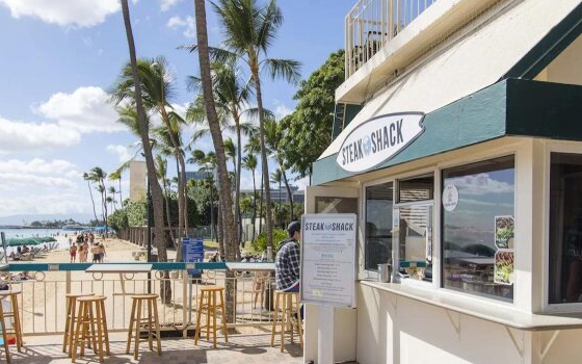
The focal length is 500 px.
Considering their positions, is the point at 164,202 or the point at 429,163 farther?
the point at 164,202

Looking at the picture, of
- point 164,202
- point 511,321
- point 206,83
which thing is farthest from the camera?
point 164,202

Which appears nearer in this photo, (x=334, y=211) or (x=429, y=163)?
(x=429, y=163)

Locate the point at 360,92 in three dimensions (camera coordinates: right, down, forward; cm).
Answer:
(104, -136, 757)

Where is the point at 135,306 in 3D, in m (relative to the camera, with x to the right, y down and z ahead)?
(-2.13, 1.71, 6.86)

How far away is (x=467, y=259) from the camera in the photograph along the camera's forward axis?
14.4ft

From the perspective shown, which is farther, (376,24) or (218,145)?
(218,145)

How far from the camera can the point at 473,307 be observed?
3914 mm

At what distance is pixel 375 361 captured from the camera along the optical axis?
6058 mm

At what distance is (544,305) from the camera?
3585mm

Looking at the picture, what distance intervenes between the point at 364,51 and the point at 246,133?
2212cm

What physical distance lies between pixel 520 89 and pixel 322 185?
11.9 ft

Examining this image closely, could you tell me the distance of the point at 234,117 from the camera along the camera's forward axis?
23057 millimetres

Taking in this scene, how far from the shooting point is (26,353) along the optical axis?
6822 mm

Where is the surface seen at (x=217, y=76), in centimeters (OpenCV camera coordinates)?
(-303, -436, 2077)

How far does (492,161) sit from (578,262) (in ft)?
3.24

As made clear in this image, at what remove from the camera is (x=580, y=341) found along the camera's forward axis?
12.1 feet

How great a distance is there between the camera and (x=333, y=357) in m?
5.87

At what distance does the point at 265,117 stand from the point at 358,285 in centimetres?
2070

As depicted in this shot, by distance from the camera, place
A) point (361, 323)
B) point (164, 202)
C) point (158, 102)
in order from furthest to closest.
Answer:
point (164, 202) → point (158, 102) → point (361, 323)

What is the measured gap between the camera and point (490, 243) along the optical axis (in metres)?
4.08

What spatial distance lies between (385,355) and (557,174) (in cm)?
310

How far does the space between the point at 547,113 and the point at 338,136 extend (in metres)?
4.47
